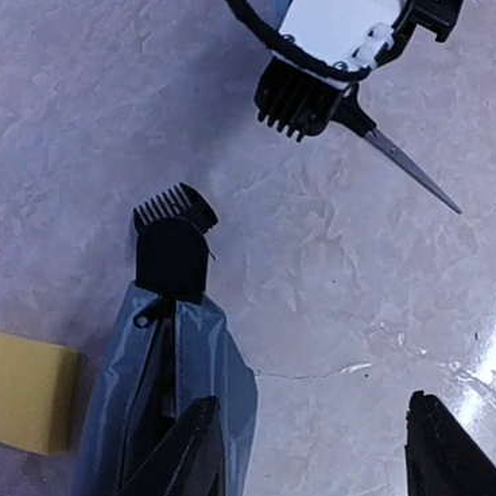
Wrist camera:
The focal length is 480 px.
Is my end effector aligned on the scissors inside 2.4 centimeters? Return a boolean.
False

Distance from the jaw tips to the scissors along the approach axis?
Roughly 28.0 centimeters.

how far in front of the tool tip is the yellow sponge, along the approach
Roughly 9.4 centimeters.

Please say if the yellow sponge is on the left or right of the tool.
Left.

